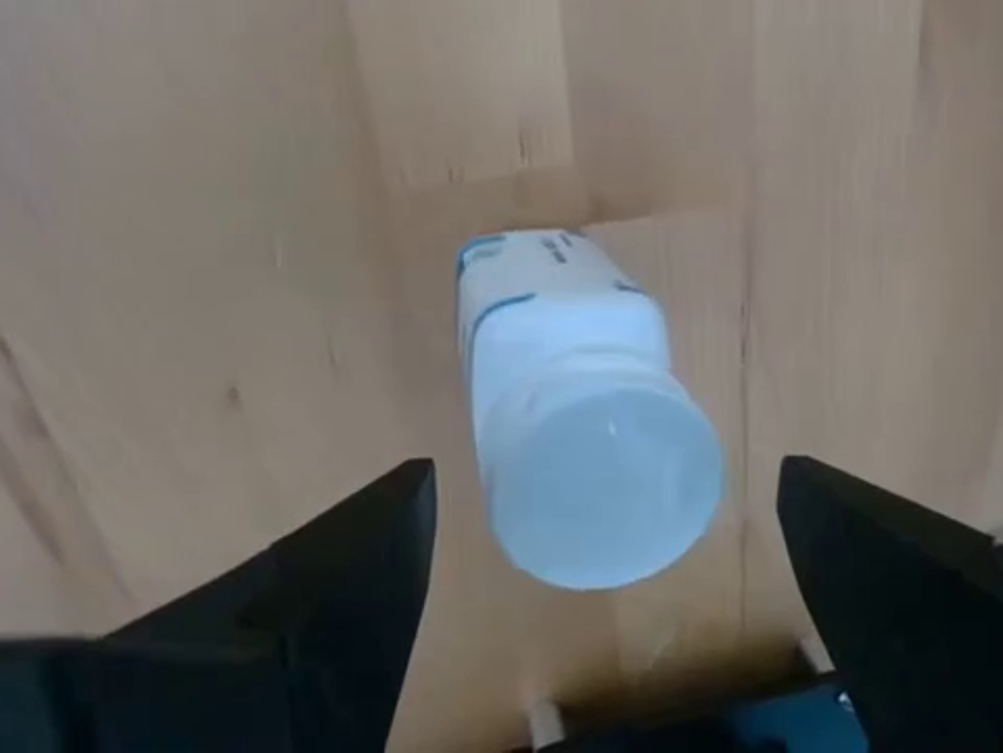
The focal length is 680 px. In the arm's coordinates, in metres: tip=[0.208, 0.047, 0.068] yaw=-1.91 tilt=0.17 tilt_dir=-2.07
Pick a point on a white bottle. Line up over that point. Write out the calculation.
White bottle: pixel (600, 452)
Where the gripper would land: (618, 490)
Gap right in the picture ~ -0.004 m
Gap up in the picture ~ 0.008 m
Picture right, in the arm's axes = (cos(yaw), sin(yaw)) = (cos(-1.91), sin(-1.91)) = (-0.333, -0.943)
Picture up, in the arm's axes = (-sin(yaw), cos(yaw)) = (0.943, -0.333)
Move = gap right * picture right + gap up * picture up = -0.004 * (-0.333, -0.943) + 0.008 * (0.943, -0.333) = (0.009, 0.001) m
Goal = tip + move = (0.208, 0.047) + (0.009, 0.001) = (0.217, 0.048) m
Distance to move = sqrt(0.009**2 + 0.001**2) = 0.009 m
Lined up before the move (within 0.02 m)? 0.009 < 0.02, so yes
